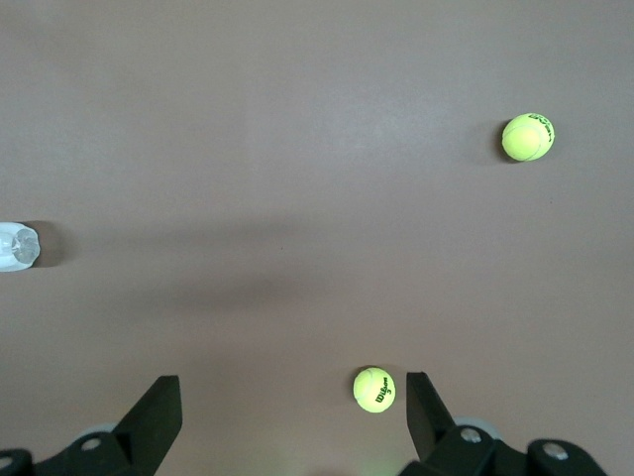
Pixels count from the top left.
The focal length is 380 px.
Q1. Estimate how far the surface at x=474, y=116 lies from the surface at x=90, y=150 in the physical scene.
A1. It's about 58.5 cm.

Q2. Depth of the surface at x=110, y=161 from the viewer?
A2. The depth is 58.5 cm.

Q3. What's the camera's distance to the surface at x=182, y=340?
A3. I'd say 64.3 cm.

Q4. how far is the surface at x=610, y=221 from the surface at x=497, y=265 in real life
A4. I get 18.9 cm.

